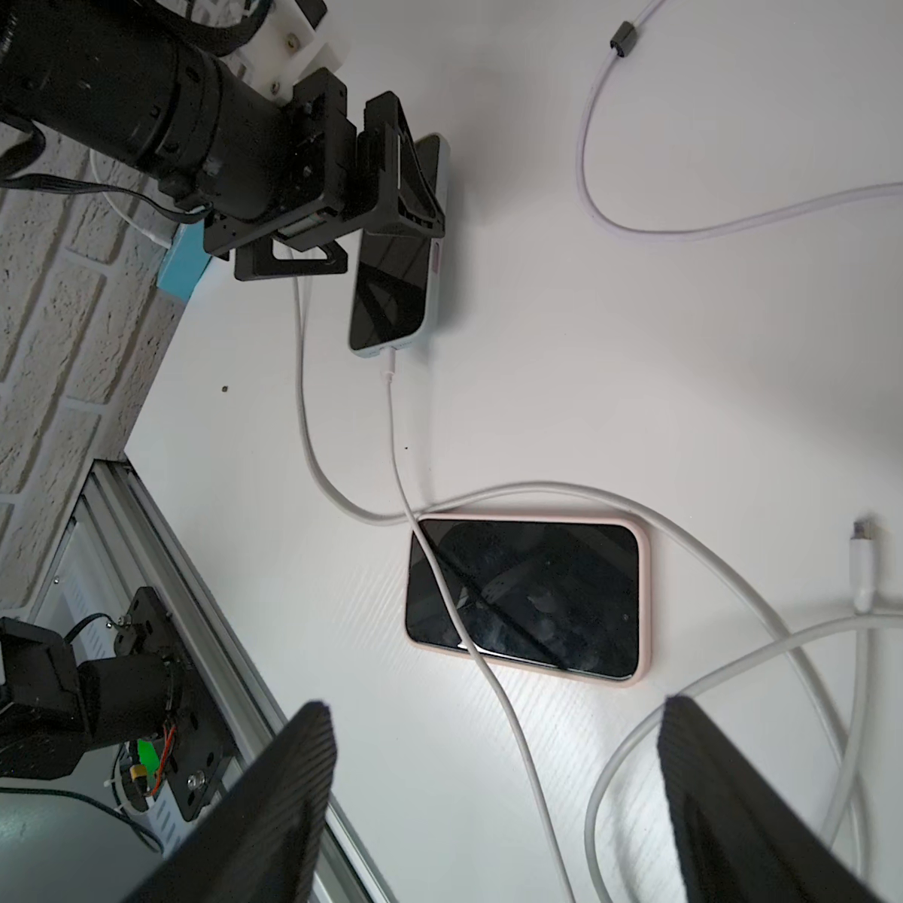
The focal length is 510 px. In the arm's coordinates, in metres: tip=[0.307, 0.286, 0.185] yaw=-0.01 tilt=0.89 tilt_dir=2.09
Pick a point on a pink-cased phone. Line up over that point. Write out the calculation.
Pink-cased phone: pixel (446, 515)
Spot straight below the gripper: (698, 652)
Offset right in the picture ≈ -0.146 m
Offset up in the picture ≈ 0.069 m
Picture right, in the arm's axes = (cos(yaw), sin(yaw)) = (cos(-0.01), sin(-0.01)) = (1.000, -0.010)
Picture up, in the arm's axes = (-sin(yaw), cos(yaw)) = (0.010, 1.000)
Move = offset right × picture right + offset up × picture up = -0.146 × (1.000, -0.010) + 0.069 × (0.010, 1.000) = (-0.145, 0.070) m
Target = tip + move = (0.307, 0.286) + (-0.145, 0.070) = (0.162, 0.356) m
Distance to move = √((-0.145)² + 0.070²) = 0.161 m
Already lined up (within 0.02 m)? 0.161 ≥ 0.02, so no
